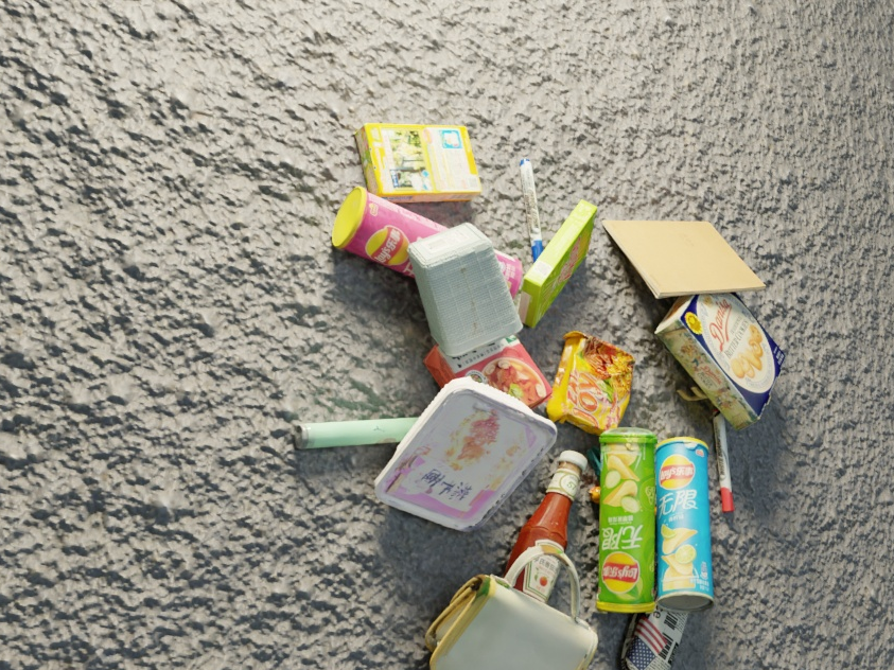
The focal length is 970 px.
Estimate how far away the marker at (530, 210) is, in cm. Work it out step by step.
Opposite edges: (523, 158), (537, 258)
Real size across the view ≈ 13.0 cm
Size in pixels = √((537 - 523)² + (258 - 158)²) = 101 px
Distance from the camera = focal length · real size / size in pixels = 970 · 13.0 / 101 = 124.9 cm
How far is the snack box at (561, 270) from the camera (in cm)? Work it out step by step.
Opposite edges: (596, 207), (519, 315)
Real size across the view ≈ 16.5 cm
Size in pixels = √((596 - 519)² + (315 - 207)²) = 133 px
Distance from the camera = focal length · real size / size in pixels = 970 · 16.5 / 133 = 120.3 cm
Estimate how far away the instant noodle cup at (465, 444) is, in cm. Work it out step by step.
Opposite edges: (511, 395), (414, 515)
Real size across the view ≈ 16.5 cm
Size in pixels = √((511 - 414)² + (515 - 395)²) = 154 px
Distance from the camera = focal length · real size / size in pixels = 970 · 16.5 / 154 = 103.9 cm
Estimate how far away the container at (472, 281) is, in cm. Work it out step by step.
Opposite edges: (442, 231), (482, 346)
Real size across the view ≈ 13.1 cm
Size in pixels = √((482 - 442)² + (346 - 231)²) = 122 px
Distance from the camera = focal length · real size / size in pixels = 970 · 13.1 / 122 = 104.2 cm
